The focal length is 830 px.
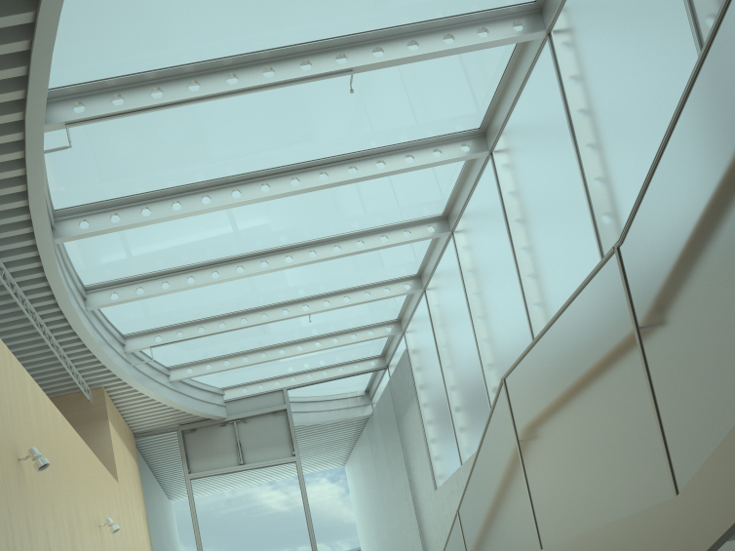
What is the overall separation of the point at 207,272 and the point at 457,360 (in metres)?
3.40

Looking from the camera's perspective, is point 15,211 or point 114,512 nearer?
point 15,211

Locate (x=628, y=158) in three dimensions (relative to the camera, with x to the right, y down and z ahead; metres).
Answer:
(1.87, -0.77, 6.61)

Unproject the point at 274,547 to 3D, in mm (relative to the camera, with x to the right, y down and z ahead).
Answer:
(-1613, 4578, 13837)

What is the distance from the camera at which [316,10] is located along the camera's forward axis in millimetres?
7107

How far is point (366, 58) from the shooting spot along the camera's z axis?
297 inches

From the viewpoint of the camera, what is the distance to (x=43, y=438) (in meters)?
7.04

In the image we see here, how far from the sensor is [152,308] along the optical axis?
11.0 meters

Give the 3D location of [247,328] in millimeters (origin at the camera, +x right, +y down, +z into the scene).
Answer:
(-1686, 712, 11947)

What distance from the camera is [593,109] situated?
7121 millimetres

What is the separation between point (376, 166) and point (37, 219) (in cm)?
342

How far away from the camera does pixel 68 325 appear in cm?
956

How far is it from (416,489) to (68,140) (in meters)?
9.11

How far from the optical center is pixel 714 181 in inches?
111

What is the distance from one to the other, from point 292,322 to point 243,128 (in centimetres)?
510

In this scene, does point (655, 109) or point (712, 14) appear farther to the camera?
point (655, 109)

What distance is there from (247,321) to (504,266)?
4177 mm

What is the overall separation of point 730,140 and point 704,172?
0.49 feet

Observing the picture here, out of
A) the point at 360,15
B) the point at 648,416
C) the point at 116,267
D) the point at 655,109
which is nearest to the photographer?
the point at 648,416

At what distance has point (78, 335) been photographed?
31.9ft

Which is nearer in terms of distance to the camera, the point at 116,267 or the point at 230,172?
the point at 230,172

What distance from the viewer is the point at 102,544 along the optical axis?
875 centimetres

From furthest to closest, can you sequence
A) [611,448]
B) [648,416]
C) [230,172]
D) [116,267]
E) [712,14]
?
[116,267], [230,172], [712,14], [611,448], [648,416]
